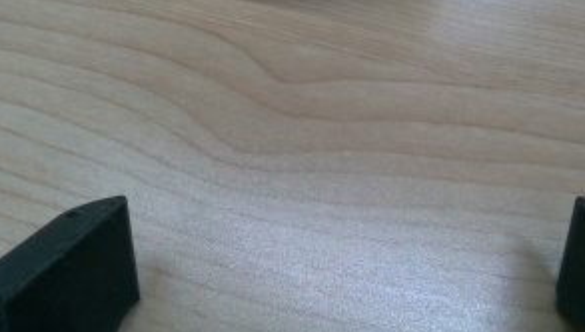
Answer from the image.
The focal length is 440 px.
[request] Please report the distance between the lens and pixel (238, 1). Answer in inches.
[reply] 5.5 in
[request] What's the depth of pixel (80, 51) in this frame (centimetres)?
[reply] 13.3 cm
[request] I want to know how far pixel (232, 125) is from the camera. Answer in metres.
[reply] 0.118 m
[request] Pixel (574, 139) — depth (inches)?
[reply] 4.4 in
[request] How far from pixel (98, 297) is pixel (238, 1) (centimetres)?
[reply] 10.2 cm
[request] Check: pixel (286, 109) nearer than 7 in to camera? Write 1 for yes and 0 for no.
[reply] 1
